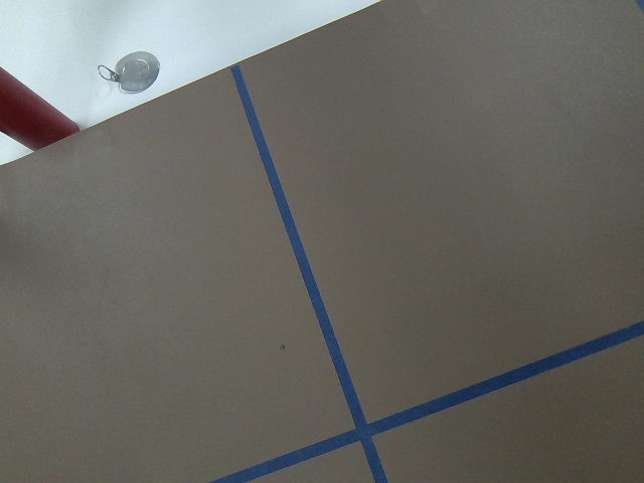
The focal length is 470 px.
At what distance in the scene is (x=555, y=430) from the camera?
1.239ft

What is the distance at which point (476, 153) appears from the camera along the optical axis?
44.6 centimetres

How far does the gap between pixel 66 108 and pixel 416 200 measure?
0.513m

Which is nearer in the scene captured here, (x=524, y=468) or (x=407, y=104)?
(x=524, y=468)

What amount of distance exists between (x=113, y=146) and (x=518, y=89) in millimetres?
430

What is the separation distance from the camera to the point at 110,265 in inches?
19.02

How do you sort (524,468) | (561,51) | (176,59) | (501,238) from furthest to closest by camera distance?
(176,59) → (561,51) → (501,238) → (524,468)

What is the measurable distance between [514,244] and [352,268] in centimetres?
14.7

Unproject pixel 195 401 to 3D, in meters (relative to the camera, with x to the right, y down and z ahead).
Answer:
(-0.117, 0.147, 0.433)

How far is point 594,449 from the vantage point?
369 millimetres

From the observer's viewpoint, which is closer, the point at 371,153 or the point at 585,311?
the point at 585,311

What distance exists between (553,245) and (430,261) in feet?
0.355

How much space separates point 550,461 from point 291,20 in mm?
575

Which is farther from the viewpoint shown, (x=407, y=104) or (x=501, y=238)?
(x=407, y=104)

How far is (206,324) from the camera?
17.71 inches

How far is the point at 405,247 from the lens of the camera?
1.428 ft

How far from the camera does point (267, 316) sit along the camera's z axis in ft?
1.449

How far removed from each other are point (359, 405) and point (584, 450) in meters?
0.182

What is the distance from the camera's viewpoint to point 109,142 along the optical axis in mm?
520

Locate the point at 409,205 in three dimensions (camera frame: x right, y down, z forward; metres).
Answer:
(0.083, -0.036, 0.444)

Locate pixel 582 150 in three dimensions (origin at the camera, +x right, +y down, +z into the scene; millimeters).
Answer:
(239, -86, 429)

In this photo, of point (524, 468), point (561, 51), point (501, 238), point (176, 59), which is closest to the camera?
point (524, 468)

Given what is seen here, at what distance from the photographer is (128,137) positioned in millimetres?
518
